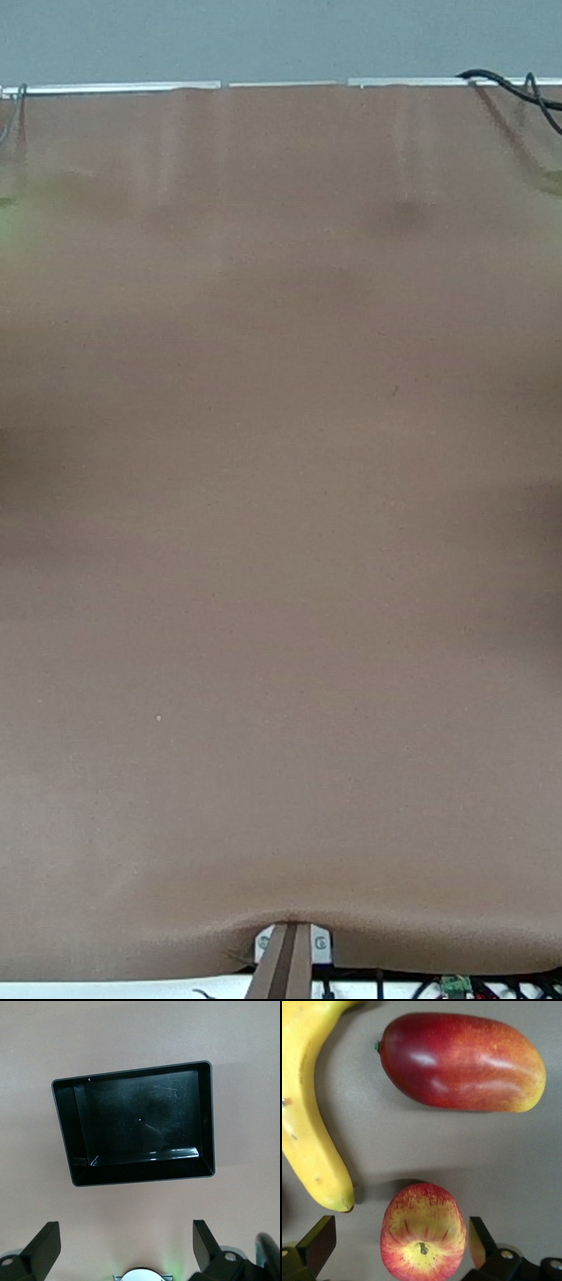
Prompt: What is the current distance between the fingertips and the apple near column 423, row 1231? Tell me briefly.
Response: About 1.7 cm straight-line.

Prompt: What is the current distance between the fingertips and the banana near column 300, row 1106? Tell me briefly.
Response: About 12.0 cm straight-line.

